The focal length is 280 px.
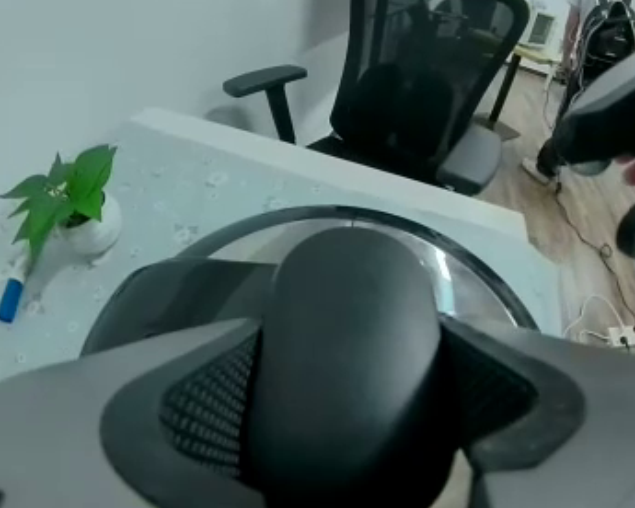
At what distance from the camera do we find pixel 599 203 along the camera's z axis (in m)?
1.392

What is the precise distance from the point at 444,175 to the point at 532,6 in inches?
74.06

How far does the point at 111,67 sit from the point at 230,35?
13.81 inches

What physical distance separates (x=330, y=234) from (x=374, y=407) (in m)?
0.061

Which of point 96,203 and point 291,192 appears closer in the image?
point 96,203

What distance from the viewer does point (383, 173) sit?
324mm

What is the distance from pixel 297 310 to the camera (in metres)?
0.094

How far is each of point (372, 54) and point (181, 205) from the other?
2.526 feet

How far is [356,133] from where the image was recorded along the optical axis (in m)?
0.900

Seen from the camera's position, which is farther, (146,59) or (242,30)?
(242,30)

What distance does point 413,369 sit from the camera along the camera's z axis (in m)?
0.082

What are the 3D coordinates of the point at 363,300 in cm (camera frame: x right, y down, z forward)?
(1.5, 1.6, 9.3)

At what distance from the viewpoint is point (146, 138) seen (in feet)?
1.154

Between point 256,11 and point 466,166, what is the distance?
728 mm

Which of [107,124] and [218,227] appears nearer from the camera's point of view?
[218,227]

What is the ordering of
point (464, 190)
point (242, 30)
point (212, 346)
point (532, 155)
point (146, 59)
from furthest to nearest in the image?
point (532, 155) → point (242, 30) → point (146, 59) → point (464, 190) → point (212, 346)

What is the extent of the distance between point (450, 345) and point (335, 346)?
0.122ft

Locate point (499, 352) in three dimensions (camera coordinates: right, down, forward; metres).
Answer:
(0.046, 0.028, 0.065)

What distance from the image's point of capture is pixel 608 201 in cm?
139.7

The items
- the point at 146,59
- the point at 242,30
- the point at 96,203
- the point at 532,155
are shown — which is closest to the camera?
the point at 96,203

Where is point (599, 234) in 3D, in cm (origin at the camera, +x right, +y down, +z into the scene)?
(172.0, -1.1, 123.7)

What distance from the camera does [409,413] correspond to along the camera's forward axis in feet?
0.246

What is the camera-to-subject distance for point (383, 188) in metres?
0.306
